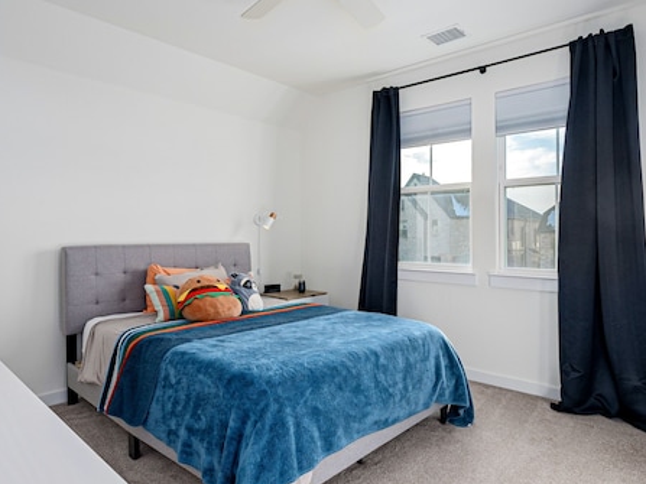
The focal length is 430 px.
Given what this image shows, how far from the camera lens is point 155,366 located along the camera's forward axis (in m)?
2.16

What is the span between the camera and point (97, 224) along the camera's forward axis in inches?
130

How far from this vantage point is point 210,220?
4.07 meters

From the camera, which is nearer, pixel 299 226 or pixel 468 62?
pixel 468 62

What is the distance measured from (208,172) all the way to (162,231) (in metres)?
0.73

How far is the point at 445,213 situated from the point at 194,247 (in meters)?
2.26

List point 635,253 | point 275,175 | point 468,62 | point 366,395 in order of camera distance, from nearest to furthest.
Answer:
point 366,395 → point 635,253 → point 468,62 → point 275,175

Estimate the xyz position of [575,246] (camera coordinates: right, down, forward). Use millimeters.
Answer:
(1753, 32, 2988)

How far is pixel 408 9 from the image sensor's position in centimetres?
286

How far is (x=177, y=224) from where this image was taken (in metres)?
3.80

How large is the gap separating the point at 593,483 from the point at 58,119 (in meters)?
3.99

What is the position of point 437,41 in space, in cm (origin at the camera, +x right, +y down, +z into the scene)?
(88, -155, 335)

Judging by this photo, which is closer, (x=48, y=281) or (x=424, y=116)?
(x=48, y=281)

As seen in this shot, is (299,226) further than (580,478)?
Yes

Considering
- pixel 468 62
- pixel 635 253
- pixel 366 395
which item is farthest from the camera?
pixel 468 62

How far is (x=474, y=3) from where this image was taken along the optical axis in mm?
2804

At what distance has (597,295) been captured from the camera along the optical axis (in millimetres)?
2929

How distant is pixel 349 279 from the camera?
444cm

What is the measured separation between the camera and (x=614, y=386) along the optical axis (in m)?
2.85

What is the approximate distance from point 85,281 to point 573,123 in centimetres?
362

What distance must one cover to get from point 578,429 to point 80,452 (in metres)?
2.87

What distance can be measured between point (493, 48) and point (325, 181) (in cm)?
200

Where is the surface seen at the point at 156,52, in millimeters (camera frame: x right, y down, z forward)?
(-1282, -1456, 3343)
